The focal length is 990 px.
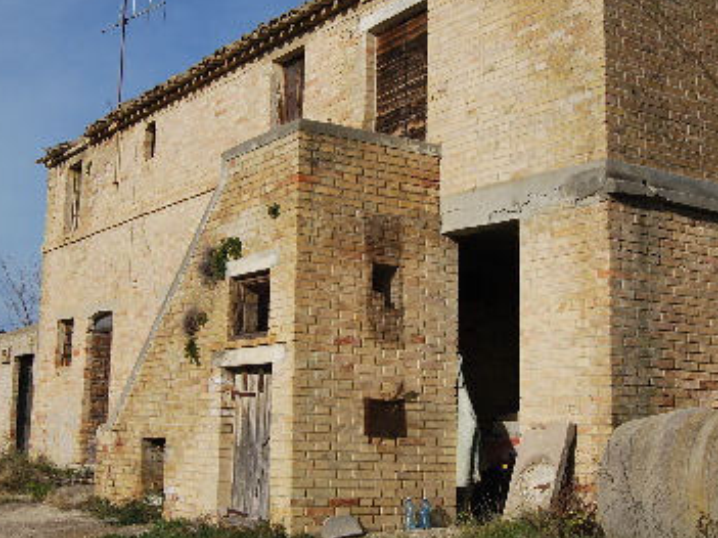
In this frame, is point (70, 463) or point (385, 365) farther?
point (70, 463)

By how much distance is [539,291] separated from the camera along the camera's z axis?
9.01 meters

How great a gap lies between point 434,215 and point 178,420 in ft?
12.1

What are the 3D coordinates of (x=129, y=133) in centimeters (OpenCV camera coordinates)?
(-402, -237, 1737)

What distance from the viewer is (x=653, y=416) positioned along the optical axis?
26.0ft

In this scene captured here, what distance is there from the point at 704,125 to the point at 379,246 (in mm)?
3357

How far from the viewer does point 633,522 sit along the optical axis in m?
7.22

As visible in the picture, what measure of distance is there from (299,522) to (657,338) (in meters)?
3.64

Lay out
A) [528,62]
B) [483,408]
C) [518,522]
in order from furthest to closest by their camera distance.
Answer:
[483,408] > [528,62] > [518,522]

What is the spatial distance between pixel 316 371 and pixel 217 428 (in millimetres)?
1654

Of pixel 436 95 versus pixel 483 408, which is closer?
pixel 436 95

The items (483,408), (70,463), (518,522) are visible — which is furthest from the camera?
(70,463)

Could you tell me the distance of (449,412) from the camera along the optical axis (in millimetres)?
9990

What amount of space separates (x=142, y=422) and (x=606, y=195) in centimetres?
627

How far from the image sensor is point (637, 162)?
885 cm

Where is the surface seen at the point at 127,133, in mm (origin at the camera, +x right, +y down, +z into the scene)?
(-4068, -2376, 17432)

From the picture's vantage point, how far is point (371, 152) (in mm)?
10120

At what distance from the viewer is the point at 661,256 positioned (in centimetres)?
884

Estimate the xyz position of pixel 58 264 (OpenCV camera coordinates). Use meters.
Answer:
(-5.94, -0.08, 19.56)

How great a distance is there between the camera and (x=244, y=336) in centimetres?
1023

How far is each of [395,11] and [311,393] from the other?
4739 millimetres

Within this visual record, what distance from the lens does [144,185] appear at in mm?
16625

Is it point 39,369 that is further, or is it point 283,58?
point 39,369
